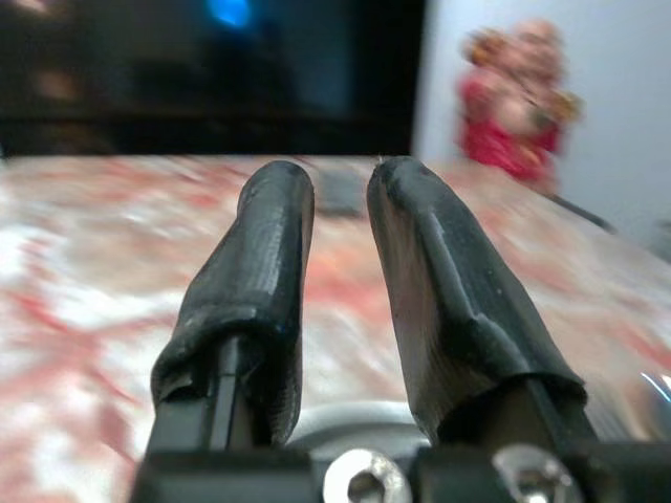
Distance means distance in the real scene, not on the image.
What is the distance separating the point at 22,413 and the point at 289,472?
220mm

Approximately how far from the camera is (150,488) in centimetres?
4.8

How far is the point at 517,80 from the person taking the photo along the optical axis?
91.9 cm

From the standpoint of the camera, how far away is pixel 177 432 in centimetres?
6.1

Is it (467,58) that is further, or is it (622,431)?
(467,58)

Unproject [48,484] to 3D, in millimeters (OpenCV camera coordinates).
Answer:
(-120, 97, 170)

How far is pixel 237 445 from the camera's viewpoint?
0.06m

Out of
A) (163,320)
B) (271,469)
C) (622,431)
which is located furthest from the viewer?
(163,320)

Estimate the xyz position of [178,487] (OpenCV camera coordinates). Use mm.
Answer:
(-19, 28, 49)

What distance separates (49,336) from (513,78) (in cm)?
97.5

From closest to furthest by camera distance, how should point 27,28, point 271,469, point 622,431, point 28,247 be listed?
point 271,469 < point 622,431 < point 28,247 < point 27,28

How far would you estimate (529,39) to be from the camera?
0.92 meters

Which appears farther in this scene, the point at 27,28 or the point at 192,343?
the point at 27,28

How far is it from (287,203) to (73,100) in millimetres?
1005

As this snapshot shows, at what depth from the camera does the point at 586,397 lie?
6.9 centimetres

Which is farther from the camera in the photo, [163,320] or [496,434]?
[163,320]

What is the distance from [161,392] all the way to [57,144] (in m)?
1.04

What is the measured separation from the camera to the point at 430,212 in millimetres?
70

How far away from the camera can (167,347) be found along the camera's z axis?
71mm

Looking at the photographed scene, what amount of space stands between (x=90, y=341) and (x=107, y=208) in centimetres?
27.6

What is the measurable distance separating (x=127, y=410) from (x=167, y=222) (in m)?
0.27

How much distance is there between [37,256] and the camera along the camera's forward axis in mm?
365

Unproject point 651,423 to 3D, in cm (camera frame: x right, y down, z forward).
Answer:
(15.5, 8.6, 20.5)
